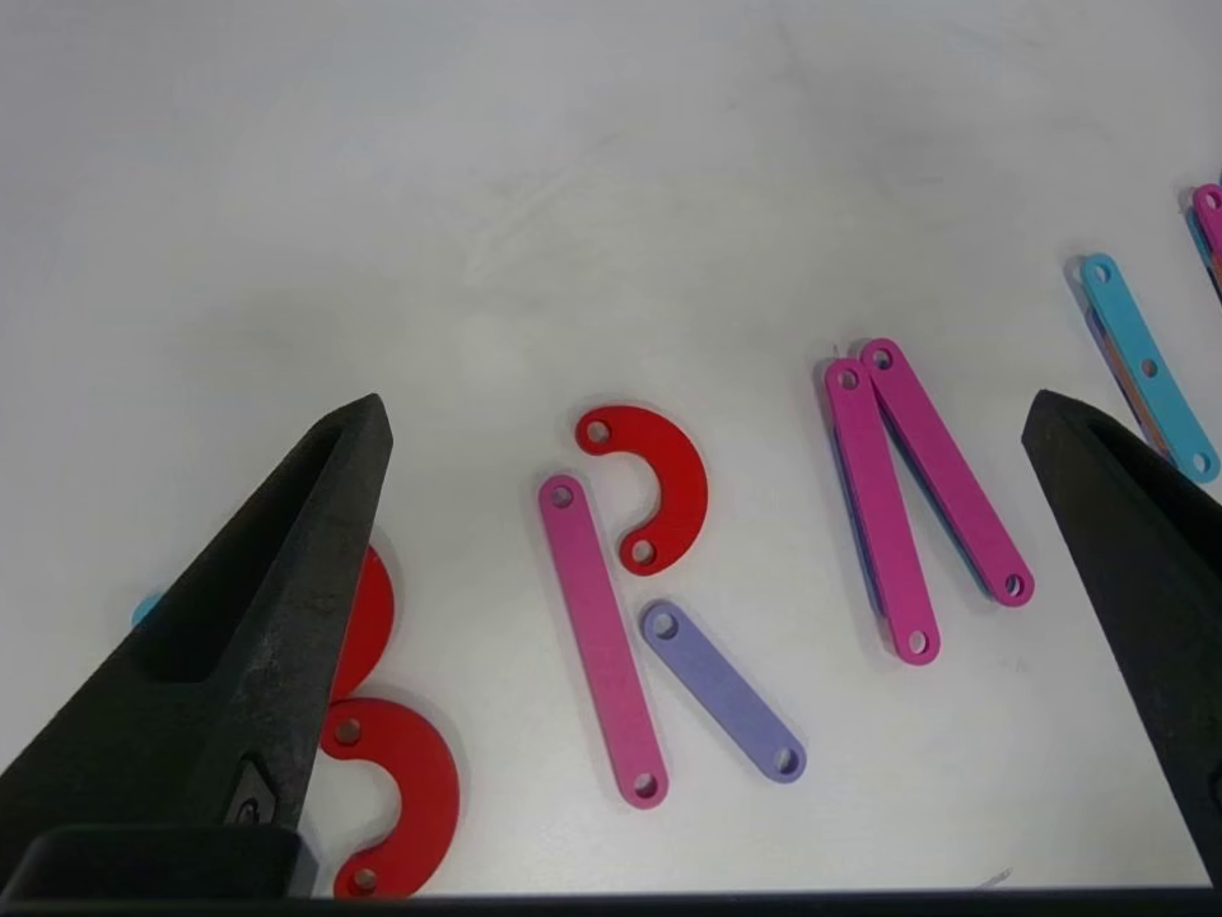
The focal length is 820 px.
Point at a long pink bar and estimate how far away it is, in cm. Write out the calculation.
Location: (853, 403)
Endpoints: (839, 359), (919, 664)
Span in the image = sqrt((919 - 839)^2 + (664 - 359)^2) = 315 px
Physical span: about 13.0 cm
Depth = focal length * physical span / span in the image = 820 * 13.0 / 315 = 33.8 cm
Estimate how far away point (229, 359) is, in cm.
30.3
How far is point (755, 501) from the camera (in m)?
0.340
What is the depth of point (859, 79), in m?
0.391
